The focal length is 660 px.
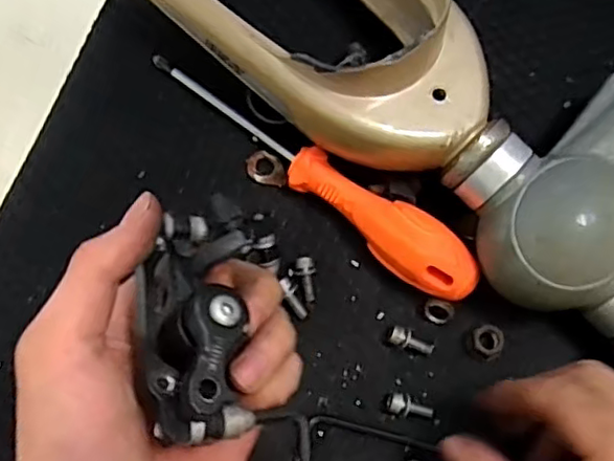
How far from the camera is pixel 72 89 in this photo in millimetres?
371

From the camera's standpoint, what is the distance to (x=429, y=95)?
301 millimetres

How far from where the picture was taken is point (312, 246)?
1.092 ft

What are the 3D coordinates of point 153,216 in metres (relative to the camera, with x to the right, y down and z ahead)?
(-0.053, -0.005, 0.228)

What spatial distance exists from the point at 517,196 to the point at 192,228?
14.3 centimetres

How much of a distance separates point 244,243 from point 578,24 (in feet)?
0.81

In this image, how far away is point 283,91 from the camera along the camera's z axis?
310 millimetres

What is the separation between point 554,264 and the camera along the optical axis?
0.28 m

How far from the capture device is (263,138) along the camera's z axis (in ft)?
1.12

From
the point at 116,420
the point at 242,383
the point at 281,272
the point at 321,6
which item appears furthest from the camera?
the point at 321,6

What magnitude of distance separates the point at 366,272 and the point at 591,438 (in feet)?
0.46

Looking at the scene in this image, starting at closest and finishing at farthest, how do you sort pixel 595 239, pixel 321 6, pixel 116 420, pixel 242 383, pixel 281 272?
pixel 116 420 < pixel 242 383 < pixel 595 239 < pixel 281 272 < pixel 321 6

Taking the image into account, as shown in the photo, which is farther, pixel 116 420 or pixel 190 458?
pixel 190 458

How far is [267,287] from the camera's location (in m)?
0.25

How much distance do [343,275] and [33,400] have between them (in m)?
0.17

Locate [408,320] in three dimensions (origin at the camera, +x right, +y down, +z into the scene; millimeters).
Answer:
(51, 45, 328)

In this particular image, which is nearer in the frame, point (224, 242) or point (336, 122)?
point (224, 242)

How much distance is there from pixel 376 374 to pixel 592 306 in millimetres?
104

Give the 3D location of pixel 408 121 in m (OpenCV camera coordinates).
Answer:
(0.046, -0.049, 0.296)

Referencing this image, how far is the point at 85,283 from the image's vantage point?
0.21 m

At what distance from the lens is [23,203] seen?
13.66 inches

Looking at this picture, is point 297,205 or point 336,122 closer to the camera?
point 336,122

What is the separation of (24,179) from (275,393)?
0.659 feet
